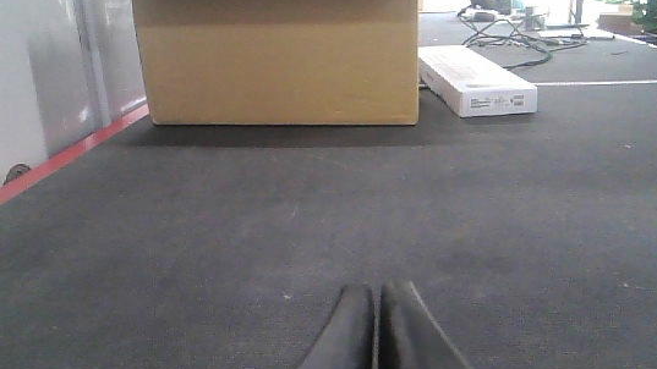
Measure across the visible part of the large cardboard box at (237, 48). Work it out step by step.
True size ≈ 45.3 cm
Edges: (139, 50), (416, 47)
Size in pixels = √((416 - 139)² + (50 - 47)²) = 277 px
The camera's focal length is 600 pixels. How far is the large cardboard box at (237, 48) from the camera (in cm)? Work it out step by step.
Depth = focal length × true size / size in pixels = 600 × 45.3 / 277 = 98.1 cm
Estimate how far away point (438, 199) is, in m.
0.692
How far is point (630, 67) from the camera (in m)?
1.489
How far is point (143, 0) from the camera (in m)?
0.969
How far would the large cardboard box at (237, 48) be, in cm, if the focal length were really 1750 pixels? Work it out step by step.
Depth = focal length × true size / size in pixels = 1750 × 45.3 / 277 = 286.2 cm
